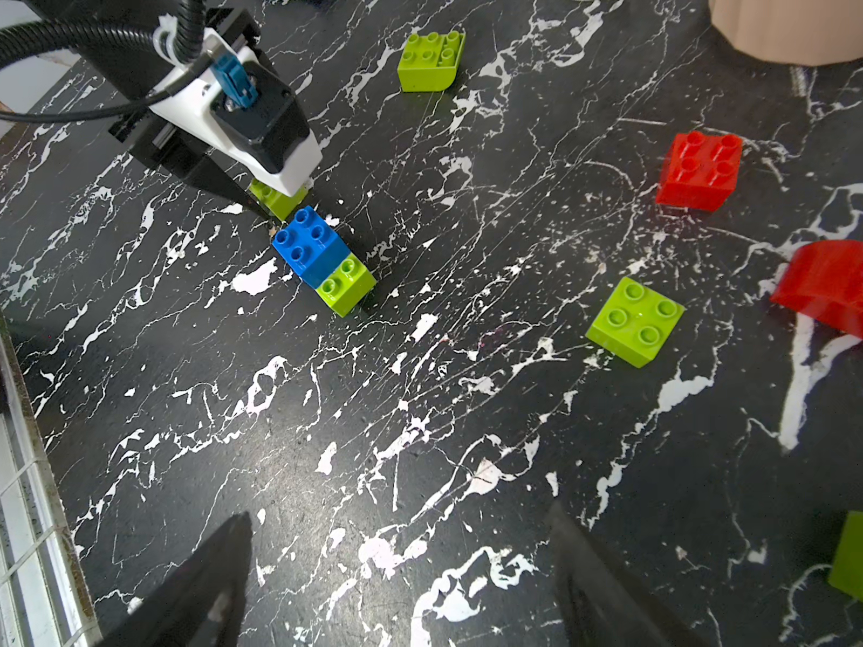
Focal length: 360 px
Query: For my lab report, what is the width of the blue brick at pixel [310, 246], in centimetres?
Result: 3.6
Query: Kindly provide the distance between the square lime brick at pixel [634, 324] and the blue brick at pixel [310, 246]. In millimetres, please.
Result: 178
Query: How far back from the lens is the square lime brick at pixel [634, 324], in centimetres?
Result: 18.5
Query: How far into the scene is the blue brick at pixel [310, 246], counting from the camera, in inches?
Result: 8.2
